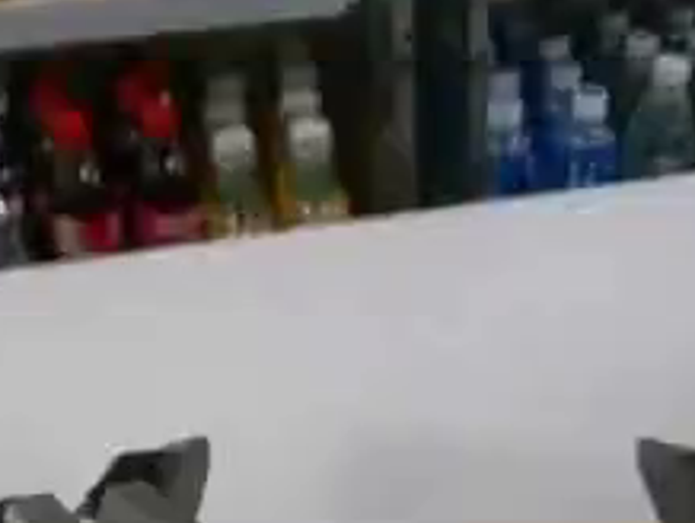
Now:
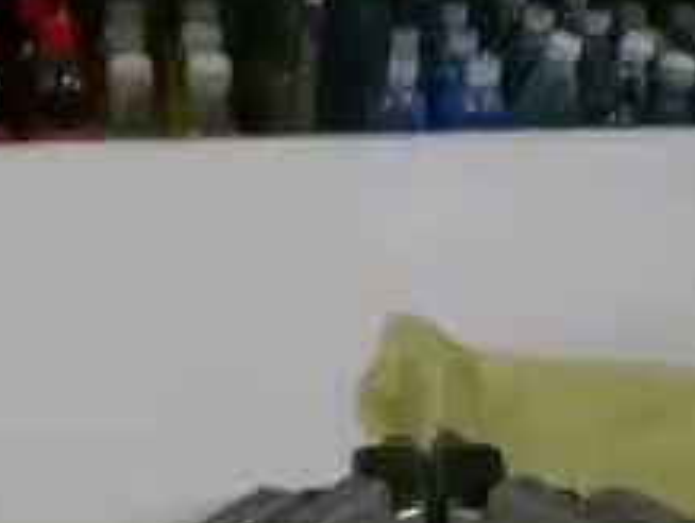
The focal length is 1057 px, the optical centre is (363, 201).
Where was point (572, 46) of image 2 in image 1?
[681, 66]
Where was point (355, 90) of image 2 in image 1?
[456, 141]
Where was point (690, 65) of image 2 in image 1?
out of view
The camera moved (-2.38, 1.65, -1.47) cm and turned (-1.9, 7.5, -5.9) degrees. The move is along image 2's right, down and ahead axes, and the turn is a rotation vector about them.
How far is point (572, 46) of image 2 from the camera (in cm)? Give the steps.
In image 1: (681, 66)
Lens distortion: small
Without the rotation = (681, 66) rotated by (1.9, -7.5, 5.9) degrees = (550, 61)
Disparity in x = 550 - 572 = -22 px
Pixels from centre = 550 - 363 = 187 px
Depth = (focal length × move right - pixels from centre × move ahead) / disparity = (1057 × (-2.38) - 187 × (-1.47)) / (-22) = (-2515.66 - (-274.89)) / (-22) = -2240.77 / (-22) = 101.9 cm
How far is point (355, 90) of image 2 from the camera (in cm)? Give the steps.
In image 1: (456, 141)
Lens distortion: small
Without the rotation = (456, 141) rotated by (1.9, -7.5, 5.9) degrees = (325, 109)
Disparity in x = 325 - 355 = -30 px
Pixels from centre = 325 - 363 = -38 px
Depth = (focal length × move right - pixels from centre × move ahead) / disparity = (1057 × (-2.38) - (-38) × (-1.47)) / (-30) = (-2515.66 - 55.86) / (-30) = -2571.52 / (-30) = 85.7 cm
